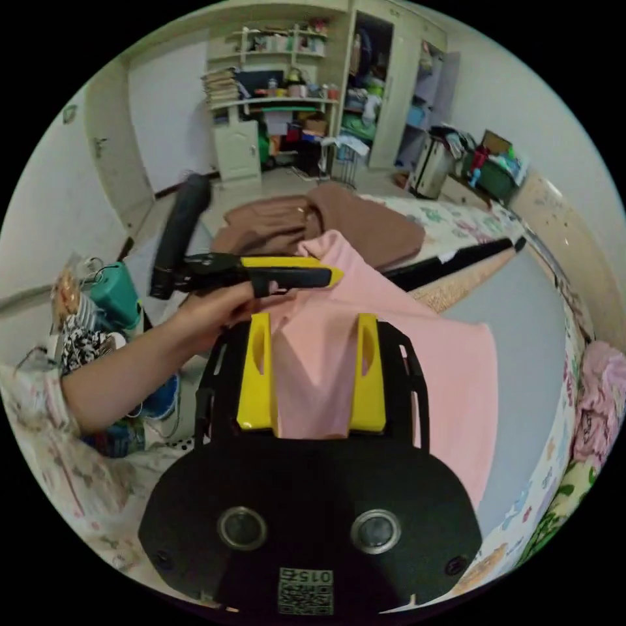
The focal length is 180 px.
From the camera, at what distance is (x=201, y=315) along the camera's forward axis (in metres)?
0.16

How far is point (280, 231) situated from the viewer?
315mm

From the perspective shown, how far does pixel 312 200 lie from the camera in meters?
0.38

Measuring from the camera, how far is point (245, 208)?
0.40 metres
